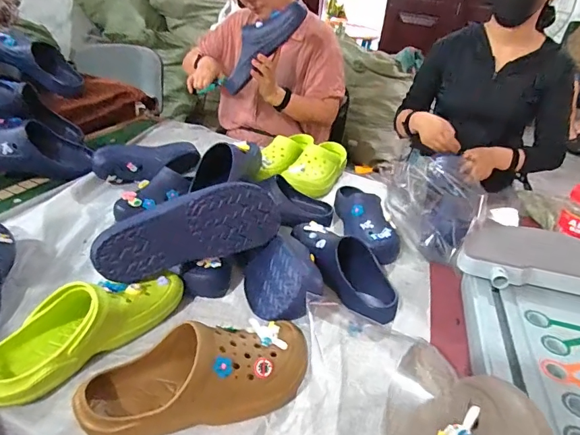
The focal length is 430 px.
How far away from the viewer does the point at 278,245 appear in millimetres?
716

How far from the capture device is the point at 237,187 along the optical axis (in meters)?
0.69

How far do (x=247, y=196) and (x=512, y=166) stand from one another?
89.7 cm

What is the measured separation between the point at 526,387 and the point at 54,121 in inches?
43.10

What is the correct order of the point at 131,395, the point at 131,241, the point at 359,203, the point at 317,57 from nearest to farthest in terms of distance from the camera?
the point at 131,395
the point at 131,241
the point at 359,203
the point at 317,57

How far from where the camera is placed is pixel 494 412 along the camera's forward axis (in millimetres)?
358

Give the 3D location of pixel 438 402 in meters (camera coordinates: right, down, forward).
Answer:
(0.159, 0.198, 0.458)

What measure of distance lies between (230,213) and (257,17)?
3.087ft

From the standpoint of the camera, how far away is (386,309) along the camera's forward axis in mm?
752

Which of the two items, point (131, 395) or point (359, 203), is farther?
point (359, 203)

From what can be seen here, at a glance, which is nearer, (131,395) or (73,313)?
(131,395)

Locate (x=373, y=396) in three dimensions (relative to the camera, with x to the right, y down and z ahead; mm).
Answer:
(118, 251, 601)

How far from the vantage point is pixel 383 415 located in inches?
22.67

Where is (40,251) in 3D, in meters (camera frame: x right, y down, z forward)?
(-0.467, 0.064, 0.802)

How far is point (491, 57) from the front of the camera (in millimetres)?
1224

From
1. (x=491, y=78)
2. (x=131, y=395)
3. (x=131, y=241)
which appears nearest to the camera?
(x=131, y=395)

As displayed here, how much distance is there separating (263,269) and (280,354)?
180 mm

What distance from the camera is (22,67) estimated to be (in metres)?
1.24

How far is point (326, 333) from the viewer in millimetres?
709

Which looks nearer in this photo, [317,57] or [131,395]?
[131,395]

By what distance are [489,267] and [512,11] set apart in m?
0.74

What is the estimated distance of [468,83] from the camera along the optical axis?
1307 mm

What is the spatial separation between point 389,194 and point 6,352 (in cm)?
90.3
